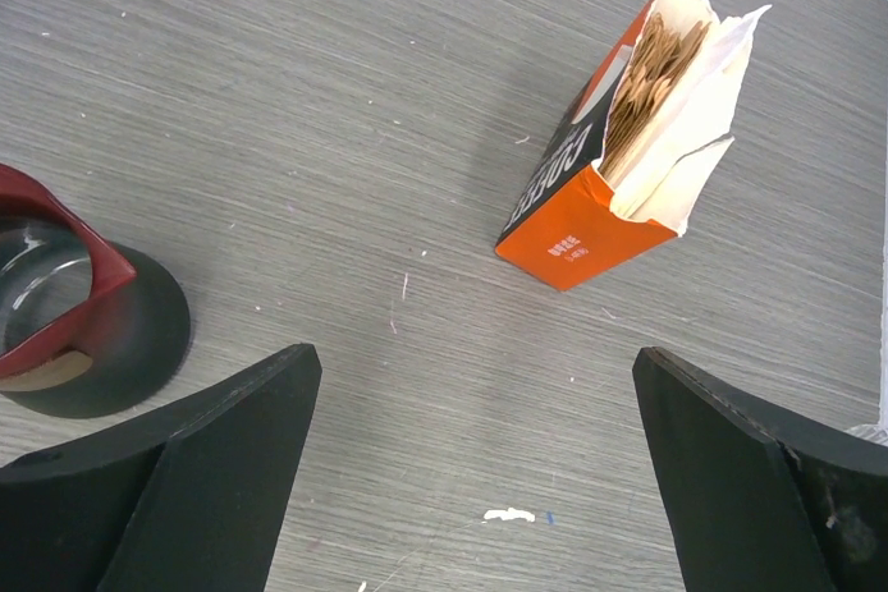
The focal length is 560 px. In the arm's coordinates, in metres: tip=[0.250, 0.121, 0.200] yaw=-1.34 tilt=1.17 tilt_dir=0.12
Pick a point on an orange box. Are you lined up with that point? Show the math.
Orange box: at (567, 239)
Going straight down, the gripper lands at: (393, 409)
Gap right in the image ~ 0.078 m
Gap up in the image ~ 0.084 m
Image right, in the arm's axes = (cos(yaw), sin(yaw)) = (cos(-1.34), sin(-1.34)) = (0.229, -0.973)
Image up, in the arm's axes = (-sin(yaw), cos(yaw)) = (0.973, 0.229)
Move = gap right * image right + gap up * image up = 0.078 * (0.229, -0.973) + 0.084 * (0.973, 0.229) = (0.100, -0.057) m
Target = tip + move = (0.250, 0.121) + (0.100, -0.057) = (0.350, 0.064) m
Distance to move = sqrt(0.100**2 + (-0.057)**2) = 0.115 m
Lined up (within 0.02 m)? 0.115 >= 0.02, so no
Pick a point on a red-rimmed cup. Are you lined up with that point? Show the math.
Red-rimmed cup: at (69, 324)
Going straight down, the gripper lands at: (393, 409)
Gap right in the image ~ -0.122 m
Gap up in the image ~ 0.015 m
Image right, in the arm's axes = (cos(yaw), sin(yaw)) = (cos(-1.34), sin(-1.34)) = (0.229, -0.973)
Image up, in the arm's axes = (-sin(yaw), cos(yaw)) = (0.973, 0.229)
Move = gap right * image right + gap up * image up = -0.122 * (0.229, -0.973) + 0.015 * (0.973, 0.229) = (-0.013, 0.122) m
Target = tip + move = (0.250, 0.121) + (-0.013, 0.122) = (0.237, 0.243) m
Distance to move = sqrt((-0.013)**2 + 0.122**2) = 0.123 m
Lined up (within 0.02 m)? 0.123 >= 0.02, so no
